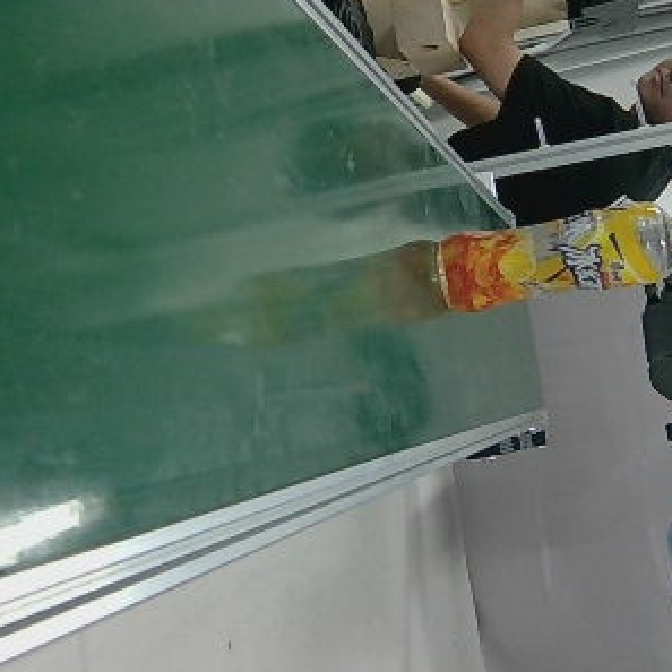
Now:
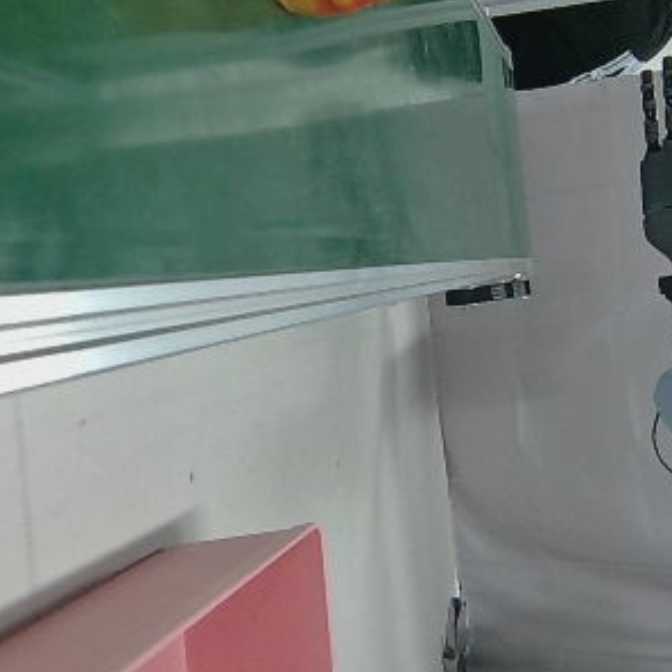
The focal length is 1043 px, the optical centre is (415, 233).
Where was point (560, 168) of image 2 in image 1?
[569, 318]
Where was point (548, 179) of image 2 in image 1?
[559, 329]
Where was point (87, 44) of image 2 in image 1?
[156, 342]
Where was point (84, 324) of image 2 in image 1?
[160, 554]
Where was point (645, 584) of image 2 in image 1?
out of view
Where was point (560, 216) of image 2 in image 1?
[572, 363]
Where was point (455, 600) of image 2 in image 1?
out of view
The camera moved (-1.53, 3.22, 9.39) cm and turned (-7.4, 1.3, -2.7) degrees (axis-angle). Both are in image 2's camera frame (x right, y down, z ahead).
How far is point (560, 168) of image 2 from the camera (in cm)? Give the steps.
Match in image 1: (569, 318)
Lens distortion: small
With the camera's turn undone = (569, 318) rotated by (7.4, -1.3, 2.7) degrees = (544, 190)
Shift in y = 190 - 168 = 22 px
Pixels from centre = 190 - 233 = -43 px
Depth = (focal length * move down - pixels from centre * move ahead) / shift = (1043 * 3.22 - (-43) * 9.39) / 22 = (3358.46 - (-403.77)) / 22 = 3762.23 / 22 = 171.0 cm
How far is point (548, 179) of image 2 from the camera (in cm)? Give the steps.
Match in image 1: (559, 329)
Lens distortion: small
With the camera's turn undone = (559, 329) rotated by (7.4, -1.3, 2.7) degrees = (533, 200)
Shift in y = 200 - 179 = 21 px
Pixels from centre = 200 - 233 = -33 px
Depth = (focal length * move down - pixels from centre * move ahead) / shift = (1043 * 3.22 - (-33) * 9.39) / 21 = (3358.46 - (-309.87)) / 21 = 3668.33 / 21 = 174.7 cm
